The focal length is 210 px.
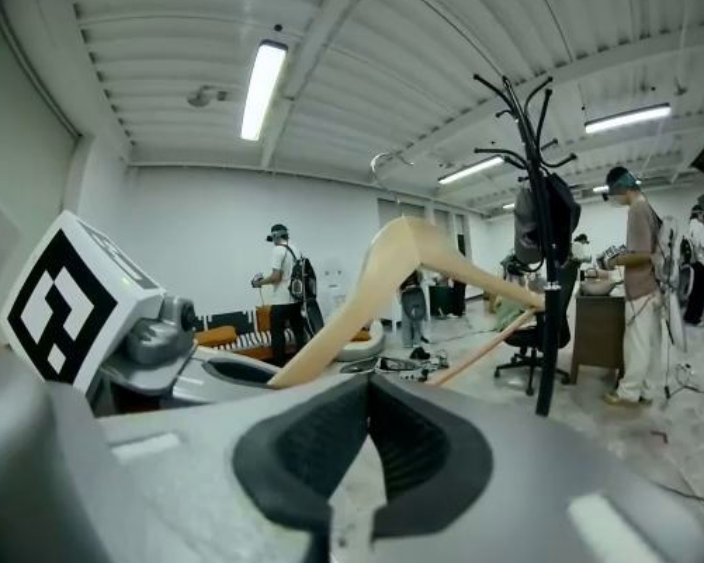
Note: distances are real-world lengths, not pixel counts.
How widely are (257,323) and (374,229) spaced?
8.465 feet

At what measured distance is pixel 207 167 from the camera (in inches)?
104.23

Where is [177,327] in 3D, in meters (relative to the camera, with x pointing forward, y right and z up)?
(0.111, -0.107, -0.029)

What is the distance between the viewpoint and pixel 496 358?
6.618ft

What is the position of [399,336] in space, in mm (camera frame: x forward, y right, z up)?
(3328, 763, -892)

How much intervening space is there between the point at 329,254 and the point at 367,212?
1.145 meters

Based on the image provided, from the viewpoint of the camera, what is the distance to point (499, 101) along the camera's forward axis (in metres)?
1.577

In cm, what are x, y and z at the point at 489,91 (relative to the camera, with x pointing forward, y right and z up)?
(160.0, 152.9, 215.5)

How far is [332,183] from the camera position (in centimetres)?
355.9

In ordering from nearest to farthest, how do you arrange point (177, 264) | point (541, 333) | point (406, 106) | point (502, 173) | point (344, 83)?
1. point (541, 333)
2. point (344, 83)
3. point (406, 106)
4. point (177, 264)
5. point (502, 173)

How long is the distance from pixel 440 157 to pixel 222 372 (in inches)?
159.07

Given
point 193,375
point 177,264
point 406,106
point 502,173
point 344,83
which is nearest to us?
point 193,375

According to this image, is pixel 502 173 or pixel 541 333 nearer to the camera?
pixel 541 333

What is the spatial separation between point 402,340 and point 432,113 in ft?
10.194

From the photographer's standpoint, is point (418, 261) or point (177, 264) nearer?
point (418, 261)

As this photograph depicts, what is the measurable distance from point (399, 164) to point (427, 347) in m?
2.841

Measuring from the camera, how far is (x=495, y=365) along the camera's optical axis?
1877 millimetres

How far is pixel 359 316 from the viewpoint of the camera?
0.151 m

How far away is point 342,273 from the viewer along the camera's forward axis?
3.454 m

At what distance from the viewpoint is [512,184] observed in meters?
3.923

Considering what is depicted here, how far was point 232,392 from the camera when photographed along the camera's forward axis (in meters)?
0.097

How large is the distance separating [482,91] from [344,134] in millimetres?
1841

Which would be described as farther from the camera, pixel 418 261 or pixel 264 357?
pixel 264 357
